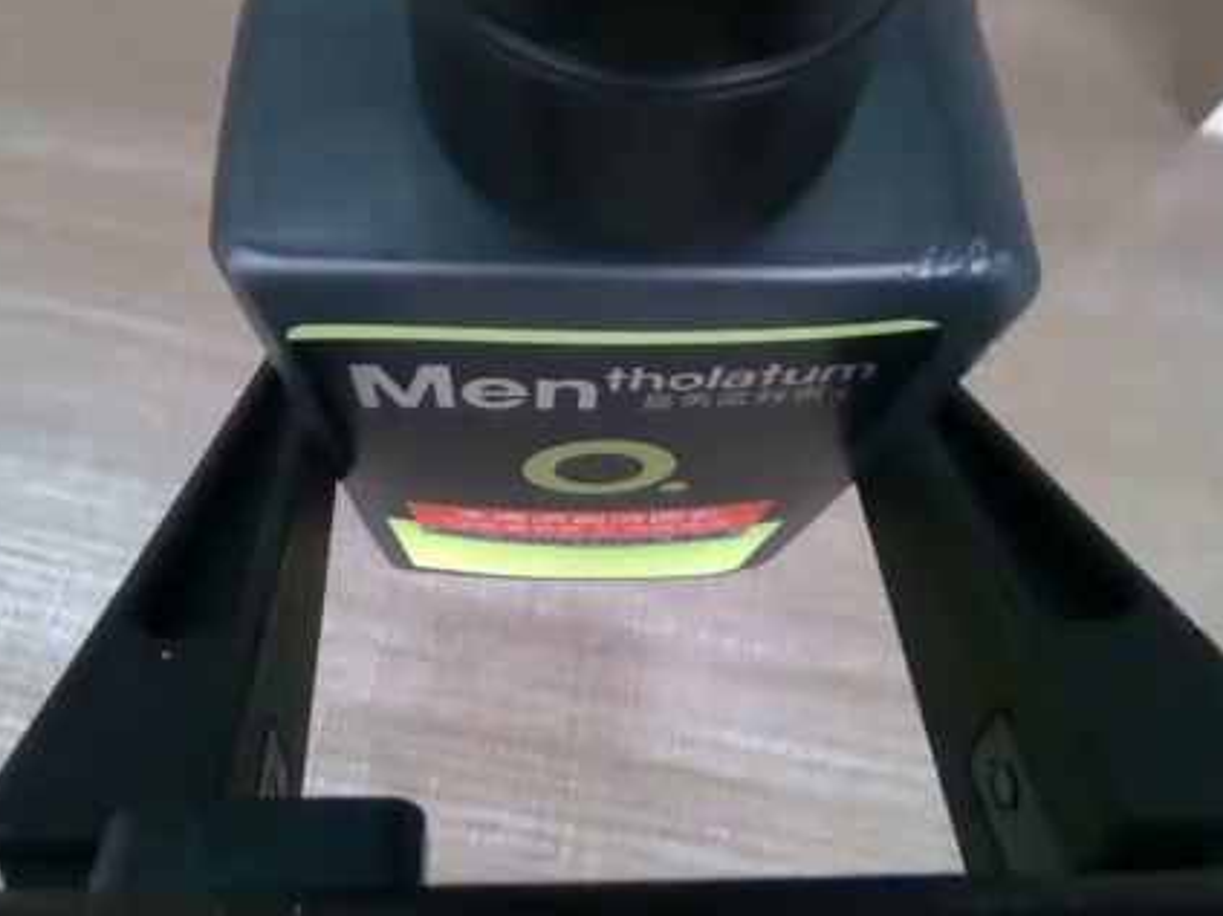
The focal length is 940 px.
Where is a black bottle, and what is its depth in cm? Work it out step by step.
Pixel: (628, 252)
Edges: (215, 226), (1027, 226)
Apparent size = 1027 - 215 = 812 px
Actual size: about 6.4 cm
Distance from the camera = focal length * actual size / apparent size = 940 * 6.4 / 812 = 7.4 cm
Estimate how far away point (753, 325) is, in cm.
7.7
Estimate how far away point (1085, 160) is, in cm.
27.3
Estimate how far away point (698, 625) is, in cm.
20.9
